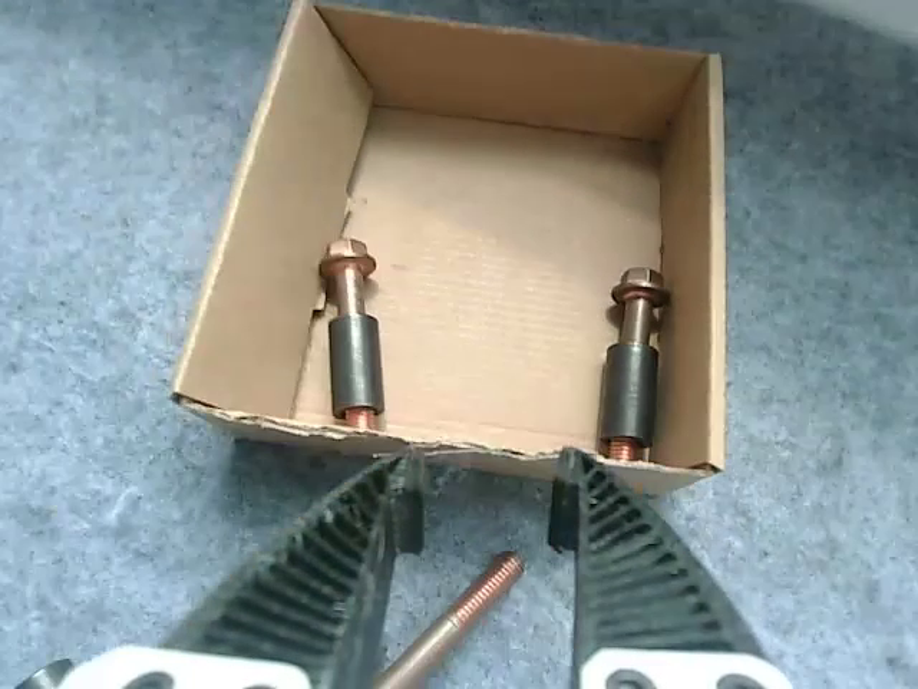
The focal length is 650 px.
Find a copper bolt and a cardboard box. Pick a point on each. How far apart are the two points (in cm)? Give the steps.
Copper bolt: pixel (441, 638), depth ≈ 19.3 cm
Cardboard box: pixel (508, 165), depth ≈ 27.0 cm
Difference across the image ≈ 16.3 cm
Depth difference = 27.0 - 19.3 = 7.7 cm
Total distance = sqrt(difference across the image^2 + depth difference^2) = sqrt(16.3^2 + 7.7^2) = 18.0 cm
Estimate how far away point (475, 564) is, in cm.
21.4
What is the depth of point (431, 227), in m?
0.258
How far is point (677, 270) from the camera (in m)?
0.229
